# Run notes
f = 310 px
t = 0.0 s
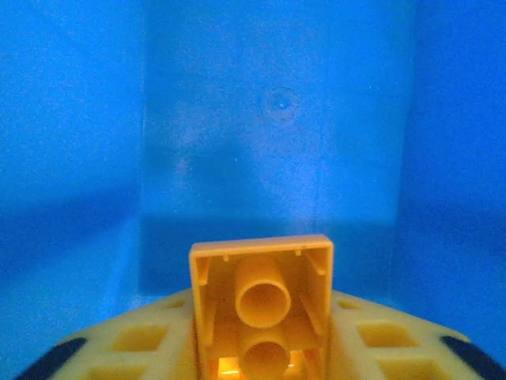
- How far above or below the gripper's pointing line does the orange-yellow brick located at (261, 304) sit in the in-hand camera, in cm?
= 1.3 up
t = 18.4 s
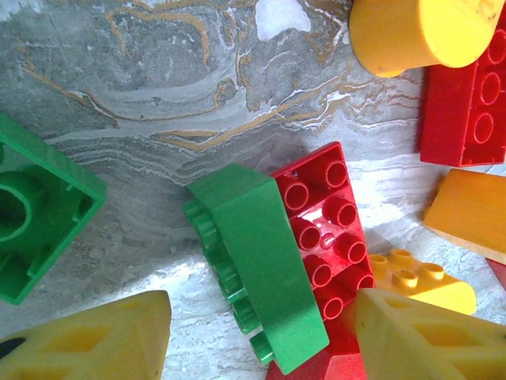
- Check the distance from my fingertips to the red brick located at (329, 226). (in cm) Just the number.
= 3.8
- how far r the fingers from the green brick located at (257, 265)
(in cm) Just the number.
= 1.7
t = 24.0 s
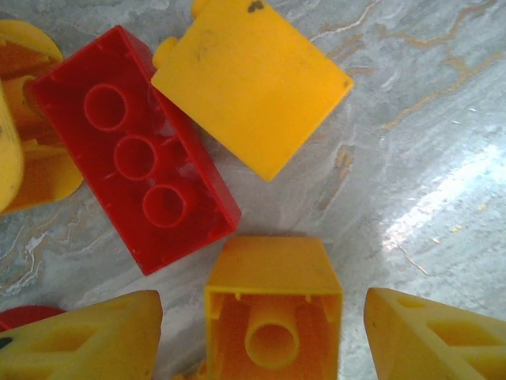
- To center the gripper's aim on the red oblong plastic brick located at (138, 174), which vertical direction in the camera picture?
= up
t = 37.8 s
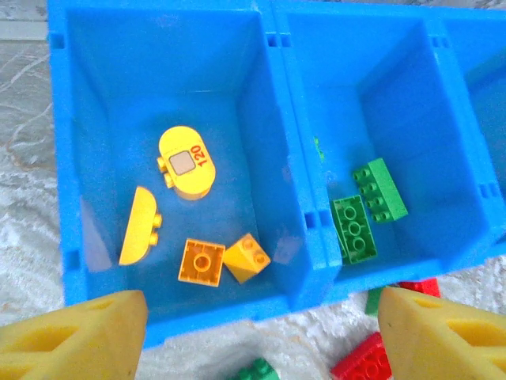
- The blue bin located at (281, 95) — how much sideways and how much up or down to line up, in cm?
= 1.4 right, 3.7 up
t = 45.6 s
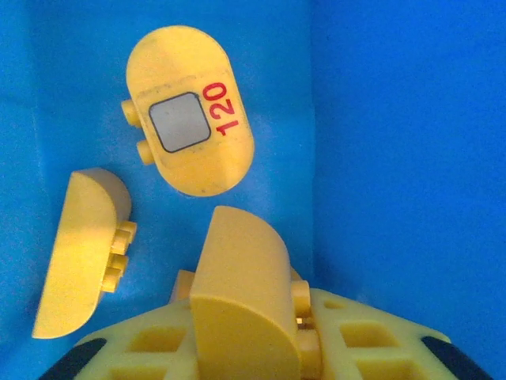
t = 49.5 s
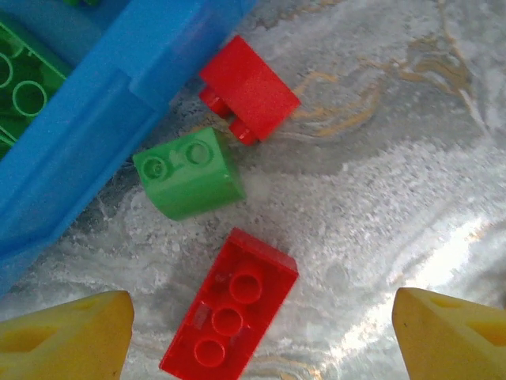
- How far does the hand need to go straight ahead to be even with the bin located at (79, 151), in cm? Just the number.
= 1.8
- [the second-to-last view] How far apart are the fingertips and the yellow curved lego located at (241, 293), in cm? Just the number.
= 3.8
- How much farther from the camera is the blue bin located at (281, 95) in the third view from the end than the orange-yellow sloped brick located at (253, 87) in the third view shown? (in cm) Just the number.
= 15.0
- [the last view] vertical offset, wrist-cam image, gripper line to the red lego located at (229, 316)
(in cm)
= 2.8 down
